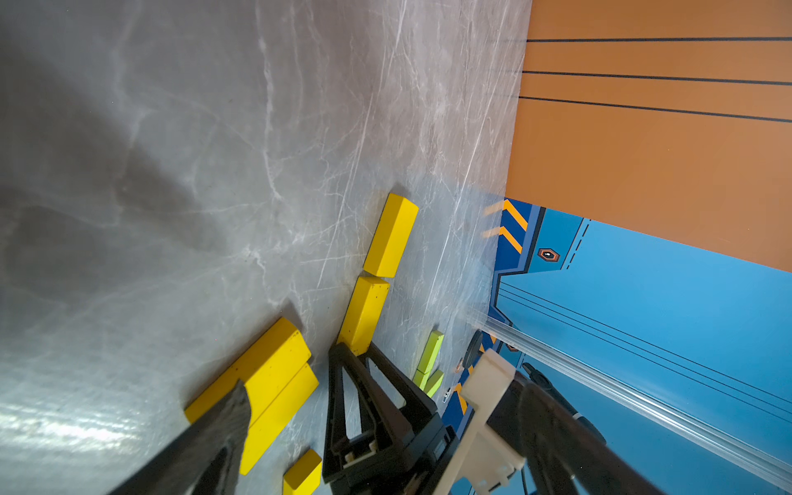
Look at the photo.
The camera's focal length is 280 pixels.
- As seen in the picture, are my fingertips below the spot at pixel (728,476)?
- no
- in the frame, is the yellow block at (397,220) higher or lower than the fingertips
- higher
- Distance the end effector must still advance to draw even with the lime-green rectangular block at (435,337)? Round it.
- ~26 cm
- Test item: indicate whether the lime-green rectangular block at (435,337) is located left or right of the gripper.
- right
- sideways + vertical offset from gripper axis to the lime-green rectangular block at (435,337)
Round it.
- right: 8 cm; down: 23 cm
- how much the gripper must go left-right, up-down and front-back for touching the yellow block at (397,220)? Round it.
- right: 1 cm; up: 1 cm; forward: 13 cm
